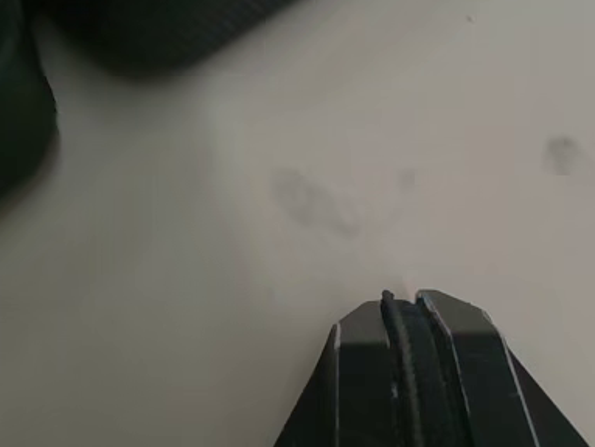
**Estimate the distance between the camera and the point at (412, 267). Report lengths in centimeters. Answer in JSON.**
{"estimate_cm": 10.3}

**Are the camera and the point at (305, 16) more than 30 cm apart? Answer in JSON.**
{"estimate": false}

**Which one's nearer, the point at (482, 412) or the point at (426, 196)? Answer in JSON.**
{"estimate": "point at (482, 412)"}

